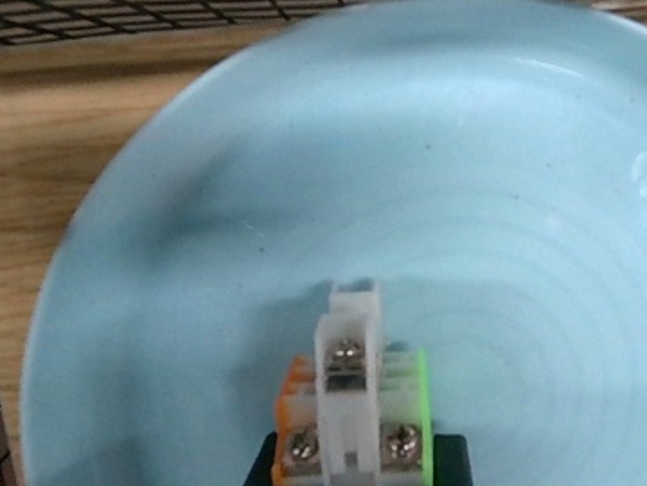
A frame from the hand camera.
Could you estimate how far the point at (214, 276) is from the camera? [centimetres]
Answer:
~16.4 centimetres
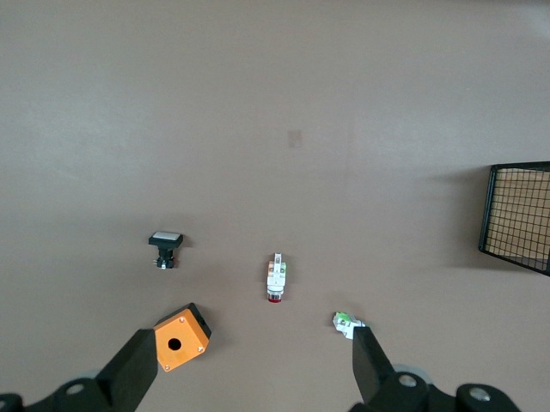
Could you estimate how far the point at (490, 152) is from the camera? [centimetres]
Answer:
~57.6 centimetres
